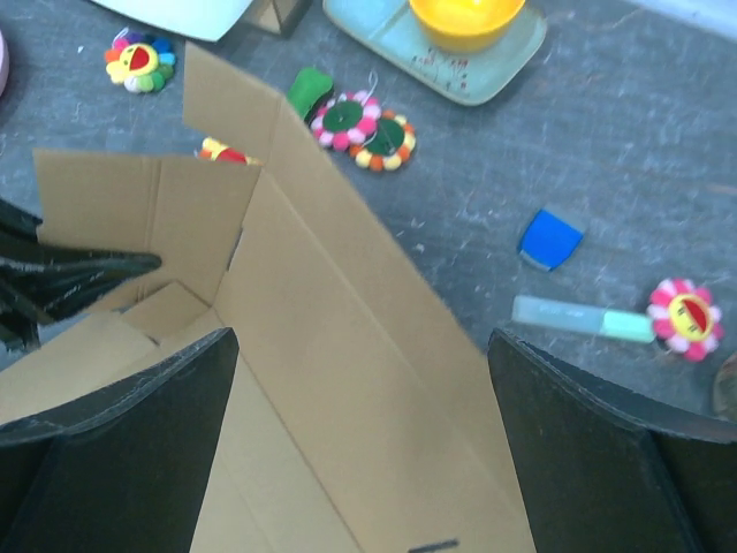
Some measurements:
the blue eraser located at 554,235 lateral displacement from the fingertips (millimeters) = right 167
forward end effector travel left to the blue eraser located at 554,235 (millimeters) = 199
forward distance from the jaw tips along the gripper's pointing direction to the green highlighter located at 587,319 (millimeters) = 135
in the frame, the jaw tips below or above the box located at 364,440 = above
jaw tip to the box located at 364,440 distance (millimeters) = 175
